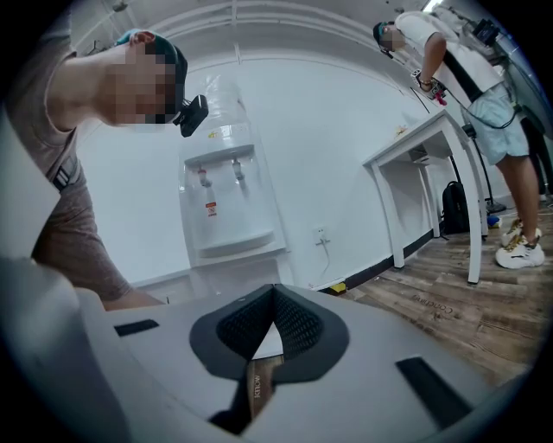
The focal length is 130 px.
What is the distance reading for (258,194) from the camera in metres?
0.41

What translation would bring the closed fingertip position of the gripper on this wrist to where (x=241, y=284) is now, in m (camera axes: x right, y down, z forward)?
(-0.109, 0.154, 0.287)

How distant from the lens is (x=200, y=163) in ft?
1.27

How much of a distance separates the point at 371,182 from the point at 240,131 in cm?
87.1

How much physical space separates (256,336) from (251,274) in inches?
13.46

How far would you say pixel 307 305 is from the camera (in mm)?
72

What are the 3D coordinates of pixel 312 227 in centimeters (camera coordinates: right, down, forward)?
(19.0, 3.6, 69.3)

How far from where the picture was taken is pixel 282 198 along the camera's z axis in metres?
0.69

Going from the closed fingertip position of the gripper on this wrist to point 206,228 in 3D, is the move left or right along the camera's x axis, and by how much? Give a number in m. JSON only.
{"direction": "left", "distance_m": 0.215}

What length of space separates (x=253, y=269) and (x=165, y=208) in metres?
0.64

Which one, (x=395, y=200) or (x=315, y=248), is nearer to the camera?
(x=315, y=248)

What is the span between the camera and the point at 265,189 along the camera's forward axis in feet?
1.29

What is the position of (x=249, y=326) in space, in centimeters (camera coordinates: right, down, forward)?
(-1.9, 7.2, 7.4)

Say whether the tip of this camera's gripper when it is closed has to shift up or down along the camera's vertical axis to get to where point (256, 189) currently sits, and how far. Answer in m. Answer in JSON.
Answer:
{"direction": "up", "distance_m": 0.155}

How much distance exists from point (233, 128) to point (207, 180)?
20.7 centimetres

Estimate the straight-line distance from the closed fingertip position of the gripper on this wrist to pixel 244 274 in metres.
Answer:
0.33

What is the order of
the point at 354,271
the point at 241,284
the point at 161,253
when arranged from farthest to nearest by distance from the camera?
the point at 354,271
the point at 161,253
the point at 241,284

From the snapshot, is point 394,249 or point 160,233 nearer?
point 160,233

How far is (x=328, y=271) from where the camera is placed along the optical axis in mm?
678

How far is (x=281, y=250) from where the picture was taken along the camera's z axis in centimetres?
41.3

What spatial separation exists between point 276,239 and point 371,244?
0.71 metres

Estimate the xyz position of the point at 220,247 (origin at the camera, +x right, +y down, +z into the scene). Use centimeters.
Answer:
(-15.0, 7.0, 32.7)

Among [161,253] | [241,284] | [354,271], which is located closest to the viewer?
[241,284]

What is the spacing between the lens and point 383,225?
75.5 centimetres

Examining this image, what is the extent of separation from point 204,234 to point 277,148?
62.9 centimetres

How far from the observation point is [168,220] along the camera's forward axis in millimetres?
610
